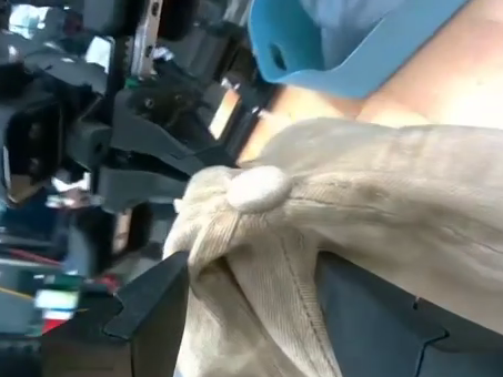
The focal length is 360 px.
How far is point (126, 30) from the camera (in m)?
0.183
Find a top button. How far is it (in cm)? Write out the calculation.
Pixel: (253, 189)
Edge pixels: (226, 198), (291, 180)
Span in pixels = √((291 - 226)² + (198 - 180)²) = 67 px
Actual span ≈ 1.9 cm
Depth = focal length · actual span / span in pixels = 360 · 1.9 / 67 = 10.2 cm
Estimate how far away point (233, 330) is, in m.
0.107
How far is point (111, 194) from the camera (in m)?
0.216
